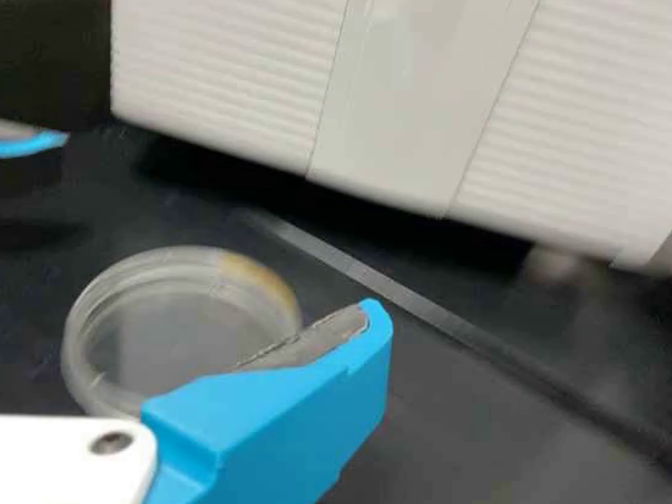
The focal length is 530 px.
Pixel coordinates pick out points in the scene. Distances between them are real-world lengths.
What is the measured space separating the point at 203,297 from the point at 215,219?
0.076m

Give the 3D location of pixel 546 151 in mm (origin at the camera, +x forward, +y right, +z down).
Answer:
(287, 111, -53)

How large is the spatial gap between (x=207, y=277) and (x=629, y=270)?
0.972ft

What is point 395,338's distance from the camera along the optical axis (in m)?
0.273

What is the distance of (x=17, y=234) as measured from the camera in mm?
274

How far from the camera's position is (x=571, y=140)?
0.282m

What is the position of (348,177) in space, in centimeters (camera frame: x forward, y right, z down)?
(31.2, 0.7, -4.4)

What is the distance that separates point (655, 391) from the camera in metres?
0.286

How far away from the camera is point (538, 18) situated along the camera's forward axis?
9.98 inches

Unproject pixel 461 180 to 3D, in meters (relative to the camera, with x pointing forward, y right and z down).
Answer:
(0.302, 0.070, -0.041)

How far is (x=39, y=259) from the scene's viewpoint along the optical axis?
10.32 inches

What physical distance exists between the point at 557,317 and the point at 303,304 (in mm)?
153

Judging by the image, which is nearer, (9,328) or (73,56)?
(9,328)

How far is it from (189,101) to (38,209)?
0.104 m

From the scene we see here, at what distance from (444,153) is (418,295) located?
0.082 meters

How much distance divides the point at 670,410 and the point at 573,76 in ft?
0.568

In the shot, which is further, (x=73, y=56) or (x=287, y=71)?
(x=73, y=56)

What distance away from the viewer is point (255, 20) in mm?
276

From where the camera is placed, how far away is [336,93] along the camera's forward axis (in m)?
0.287

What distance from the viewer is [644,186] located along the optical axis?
291mm
